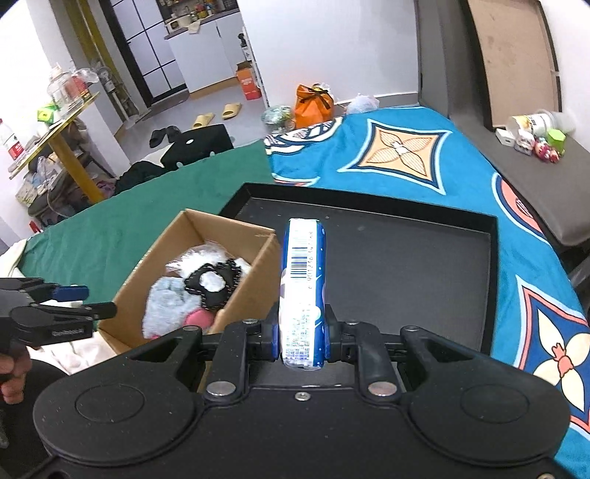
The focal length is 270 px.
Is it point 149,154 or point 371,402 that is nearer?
point 371,402

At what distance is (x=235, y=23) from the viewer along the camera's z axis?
1.784 meters

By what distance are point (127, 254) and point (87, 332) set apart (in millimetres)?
335

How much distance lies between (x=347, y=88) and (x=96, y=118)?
1.604m

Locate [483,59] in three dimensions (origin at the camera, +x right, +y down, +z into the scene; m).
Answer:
(0.419, -0.426, 0.424)

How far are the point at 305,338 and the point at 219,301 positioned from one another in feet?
0.713

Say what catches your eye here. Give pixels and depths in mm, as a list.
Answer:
- tissue pack (303,291): 107 mm
- cardboard box (254,291): 262 mm

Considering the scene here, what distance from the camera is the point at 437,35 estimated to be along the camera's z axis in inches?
37.44

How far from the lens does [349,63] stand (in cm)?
124.3

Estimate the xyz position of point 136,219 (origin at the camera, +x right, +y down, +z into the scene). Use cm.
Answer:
(-37.6, -5.4, 53.9)

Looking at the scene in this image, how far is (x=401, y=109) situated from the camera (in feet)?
1.838

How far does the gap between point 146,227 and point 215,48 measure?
7.542 feet

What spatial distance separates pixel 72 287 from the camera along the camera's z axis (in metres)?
0.233

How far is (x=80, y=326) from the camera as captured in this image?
0.181 m

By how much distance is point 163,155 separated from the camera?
1.181m

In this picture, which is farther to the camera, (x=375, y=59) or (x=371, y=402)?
(x=375, y=59)

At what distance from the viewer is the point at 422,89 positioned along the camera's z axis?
1.365 m

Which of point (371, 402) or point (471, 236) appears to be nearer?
point (371, 402)
